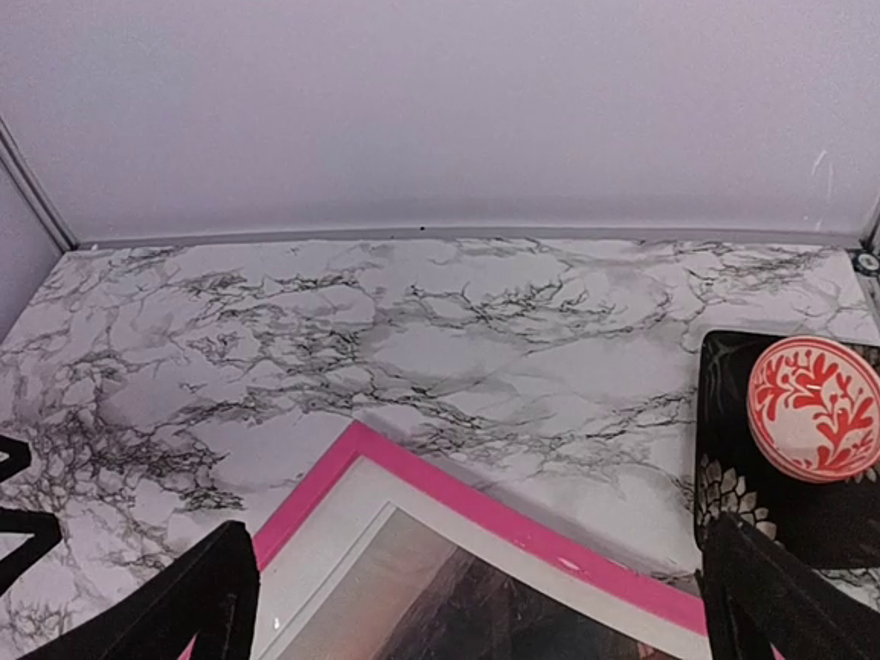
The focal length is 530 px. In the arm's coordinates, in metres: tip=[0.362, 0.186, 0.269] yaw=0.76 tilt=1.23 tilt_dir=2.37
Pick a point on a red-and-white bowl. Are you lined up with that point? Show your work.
Red-and-white bowl: pixel (818, 400)
Where the gripper would land, going straight down: (529, 657)
Offset right in the image ≈ 0.236 m
Offset up in the image ≈ 0.147 m
Image right, in the arm's axes = (cos(yaw), sin(yaw)) = (cos(0.76), sin(0.76)) = (0.725, 0.689)
Image up, in the arm's axes = (-sin(yaw), cos(yaw)) = (-0.689, 0.725)
Move = offset right × image right + offset up × image up = 0.236 × (0.725, 0.689) + 0.147 × (-0.689, 0.725) = (0.070, 0.269) m
New position = tip + move = (0.362, 0.186) + (0.070, 0.269) = (0.432, 0.455) m
Length of the move = √(0.070² + 0.269²) = 0.278 m
Lined up (within 0.02 m)? 0.278 ≥ 0.02, so no
